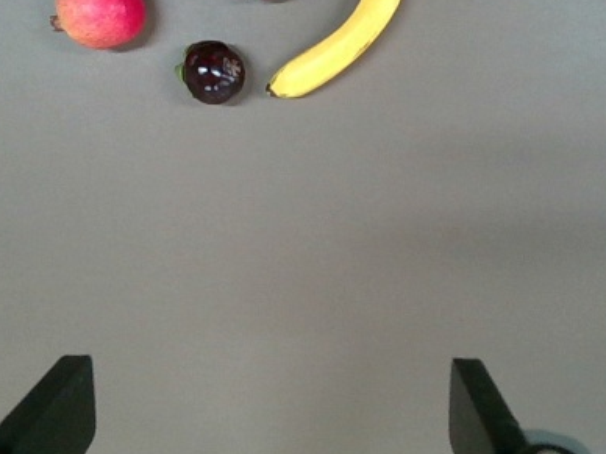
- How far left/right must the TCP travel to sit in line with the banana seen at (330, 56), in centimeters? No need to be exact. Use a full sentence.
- Taken left-right from the claw, the banana seen at (330, 56) is located 3 centimeters to the right.
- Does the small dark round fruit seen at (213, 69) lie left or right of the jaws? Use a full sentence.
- Relative to my fingers, the small dark round fruit seen at (213, 69) is on my left.
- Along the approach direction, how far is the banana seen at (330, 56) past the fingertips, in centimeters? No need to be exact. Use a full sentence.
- The remaining forward travel before the fingers are even with the banana seen at (330, 56) is 42 centimeters.
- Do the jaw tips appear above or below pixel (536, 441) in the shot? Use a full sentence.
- The jaw tips appear above pixel (536, 441) in the shot.
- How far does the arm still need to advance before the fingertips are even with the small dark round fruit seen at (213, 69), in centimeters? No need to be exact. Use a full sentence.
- The axial distance from the jaws to the small dark round fruit seen at (213, 69) is 41 centimeters.
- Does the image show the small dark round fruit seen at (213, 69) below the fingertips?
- No.
